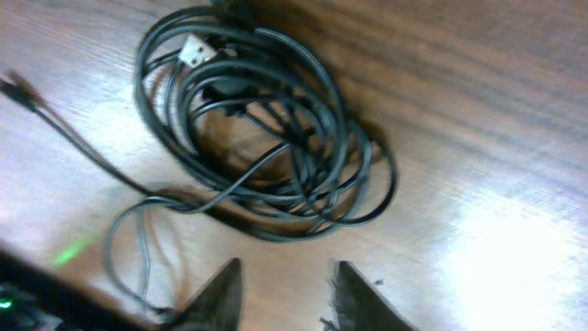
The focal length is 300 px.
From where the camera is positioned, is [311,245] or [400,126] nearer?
[400,126]

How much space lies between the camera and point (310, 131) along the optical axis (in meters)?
0.136

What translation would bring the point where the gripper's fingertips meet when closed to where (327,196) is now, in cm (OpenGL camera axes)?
(1.8, 1.9, -5.3)

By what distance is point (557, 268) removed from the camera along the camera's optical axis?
13.5 cm

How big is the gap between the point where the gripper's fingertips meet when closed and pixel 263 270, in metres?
0.120

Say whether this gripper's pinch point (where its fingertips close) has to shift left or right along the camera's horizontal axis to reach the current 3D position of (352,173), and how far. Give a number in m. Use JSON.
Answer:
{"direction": "right", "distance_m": 0.030}

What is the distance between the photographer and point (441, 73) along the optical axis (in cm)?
11.3

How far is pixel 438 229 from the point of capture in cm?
14.6

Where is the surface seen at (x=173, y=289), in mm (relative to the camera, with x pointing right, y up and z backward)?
(-104, -110, -261)

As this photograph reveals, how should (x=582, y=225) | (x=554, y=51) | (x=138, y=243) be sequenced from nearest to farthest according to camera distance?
(x=554, y=51)
(x=582, y=225)
(x=138, y=243)

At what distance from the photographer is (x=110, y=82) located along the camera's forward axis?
169 millimetres

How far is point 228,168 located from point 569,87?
0.152 m

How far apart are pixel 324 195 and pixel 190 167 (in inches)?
2.94

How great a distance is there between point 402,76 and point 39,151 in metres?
0.260

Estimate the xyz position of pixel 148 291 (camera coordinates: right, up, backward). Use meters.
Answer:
(-0.135, -0.121, -0.280)

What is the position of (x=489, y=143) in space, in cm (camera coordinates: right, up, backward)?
(8.0, 0.8, -11.9)

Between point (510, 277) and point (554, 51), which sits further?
point (510, 277)

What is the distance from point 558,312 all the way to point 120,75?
0.847 feet

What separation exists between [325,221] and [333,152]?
0.157 ft

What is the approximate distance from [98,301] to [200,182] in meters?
0.273

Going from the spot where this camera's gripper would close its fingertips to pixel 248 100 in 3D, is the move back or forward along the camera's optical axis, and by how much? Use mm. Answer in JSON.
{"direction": "forward", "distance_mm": 31}

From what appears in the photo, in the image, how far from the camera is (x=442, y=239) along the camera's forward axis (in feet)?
0.485

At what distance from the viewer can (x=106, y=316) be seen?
336 mm

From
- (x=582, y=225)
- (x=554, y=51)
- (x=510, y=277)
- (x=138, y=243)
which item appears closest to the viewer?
(x=554, y=51)

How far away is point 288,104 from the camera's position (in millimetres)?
125

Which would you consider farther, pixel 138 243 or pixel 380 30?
pixel 138 243

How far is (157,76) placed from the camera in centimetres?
15.5
